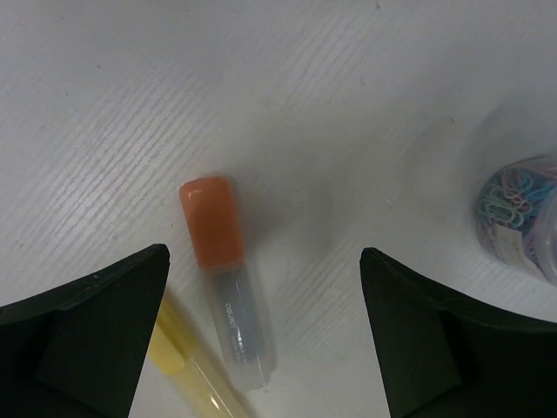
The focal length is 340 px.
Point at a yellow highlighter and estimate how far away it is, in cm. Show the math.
Location: (187, 366)
Edge pixels: (169, 380), (208, 353)
Apparent size = √((208 - 169)² + (380 - 353)²) = 47 px
Real size ≈ 2.4 cm
Distance from the camera = focal length · real size / apparent size = 340 · 2.4 / 47 = 17.4 cm
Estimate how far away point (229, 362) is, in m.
0.188
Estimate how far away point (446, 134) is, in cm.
17.6
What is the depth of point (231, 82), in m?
0.164
